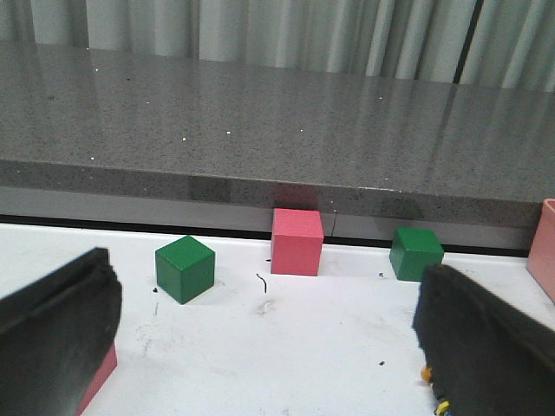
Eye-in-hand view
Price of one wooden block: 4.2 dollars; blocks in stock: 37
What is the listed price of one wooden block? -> 4.2 dollars
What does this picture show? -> Two dark gripper fingers reach over a scuffed white surface with green and pinkish-red blocks on it, in front of a dark speckled ledge.
How far is the green cube at (x=416, y=253) away from the surface at (x=138, y=137) (cm)? Number only. -> 41.5
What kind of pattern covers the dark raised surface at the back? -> Fine speckles
Find how much deeper the surface at (x=106, y=161) is than the surface at (x=227, y=332) in this image. I need it in cm. Number only. -> 10.5
Given the pink cube at (x=296, y=241) and the surface at (x=149, y=123), return the one closer to the camera. -> pink cube at (x=296, y=241)
